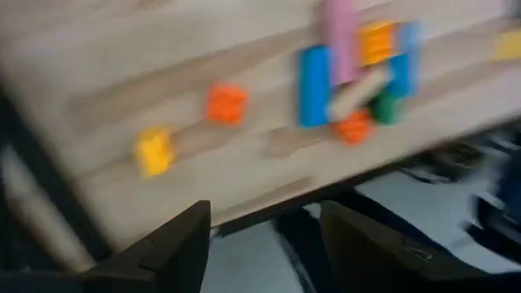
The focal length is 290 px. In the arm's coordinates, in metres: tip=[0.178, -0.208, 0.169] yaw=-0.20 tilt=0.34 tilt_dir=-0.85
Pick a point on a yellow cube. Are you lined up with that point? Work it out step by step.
Yellow cube: pixel (153, 151)
Going straight down, the gripper lands at: (198, 82)
Offset right in the picture: about -0.047 m
Offset up in the picture: about -0.044 m
Picture right, in the arm's axes = (cos(yaw), sin(yaw)) = (cos(-0.20), sin(-0.20)) = (0.980, -0.199)
Picture up, in the arm's axes = (-sin(yaw), cos(yaw)) = (0.199, 0.980)
Move = offset right * picture right + offset up * picture up = -0.047 * (0.980, -0.199) + (-0.044) * (0.199, 0.980) = (-0.055, -0.034) m
Goal = tip + move = (0.178, -0.208) + (-0.055, -0.034) = (0.123, -0.242) m
Length of the move = sqrt((-0.055)^2 + (-0.034)^2) = 0.065 m
Lined up (within 0.02 m)? 0.065 >= 0.02, so no
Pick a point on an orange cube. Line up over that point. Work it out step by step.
Orange cube: pixel (226, 102)
Going straight down, the gripper lands at: (198, 82)
Offset right in the picture: about 0.022 m
Offset up in the picture: about -0.016 m
Picture right, in the arm's axes = (cos(yaw), sin(yaw)) = (cos(-0.20), sin(-0.20)) = (0.980, -0.199)
Picture up, in the arm's axes = (-sin(yaw), cos(yaw)) = (0.199, 0.980)
Move = offset right * picture right + offset up * picture up = 0.022 * (0.980, -0.199) + (-0.016) * (0.199, 0.980) = (0.018, -0.020) m
Goal = tip + move = (0.178, -0.208) + (0.018, -0.020) = (0.196, -0.228) m
Length of the move = sqrt(0.018^2 + (-0.020)^2) = 0.027 m
Lined up to begin with (within 0.02 m)? 0.027 >= 0.02, so no
